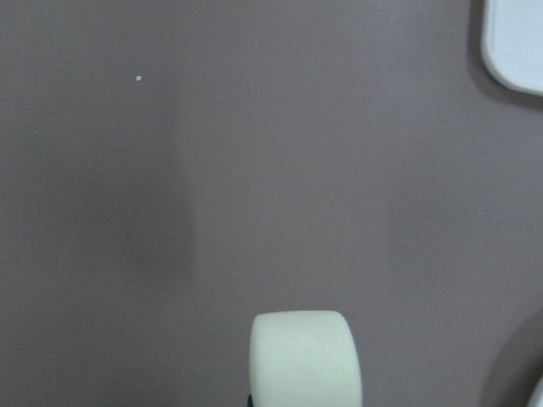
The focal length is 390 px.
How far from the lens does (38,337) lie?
239 millimetres

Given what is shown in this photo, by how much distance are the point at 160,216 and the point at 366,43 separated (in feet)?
0.637

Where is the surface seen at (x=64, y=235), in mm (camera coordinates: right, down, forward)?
(-131, 19, 248)

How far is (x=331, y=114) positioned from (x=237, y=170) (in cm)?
8.0

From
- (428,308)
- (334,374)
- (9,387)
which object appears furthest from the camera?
(428,308)

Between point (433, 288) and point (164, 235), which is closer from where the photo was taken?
point (164, 235)

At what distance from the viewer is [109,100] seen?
0.856 ft

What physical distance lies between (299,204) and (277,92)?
81mm

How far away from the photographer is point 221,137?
10.60 inches

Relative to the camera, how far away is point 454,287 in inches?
11.12

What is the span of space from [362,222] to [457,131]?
0.337 feet

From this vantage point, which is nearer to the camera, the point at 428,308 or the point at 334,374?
the point at 334,374

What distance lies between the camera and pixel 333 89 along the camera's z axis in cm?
28.5

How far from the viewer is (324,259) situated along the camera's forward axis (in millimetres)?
271

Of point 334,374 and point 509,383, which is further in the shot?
point 509,383

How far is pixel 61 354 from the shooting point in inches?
9.45

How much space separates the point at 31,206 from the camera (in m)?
0.247

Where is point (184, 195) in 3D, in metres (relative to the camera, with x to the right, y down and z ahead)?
(-0.058, -0.007, 0.261)

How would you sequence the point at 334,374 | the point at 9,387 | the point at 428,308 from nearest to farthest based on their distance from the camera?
the point at 334,374, the point at 9,387, the point at 428,308

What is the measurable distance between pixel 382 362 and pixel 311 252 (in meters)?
0.089

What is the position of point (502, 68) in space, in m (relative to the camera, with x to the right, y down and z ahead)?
(0.180, -0.107, 0.306)

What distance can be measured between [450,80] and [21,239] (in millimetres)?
318

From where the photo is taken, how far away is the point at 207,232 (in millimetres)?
261
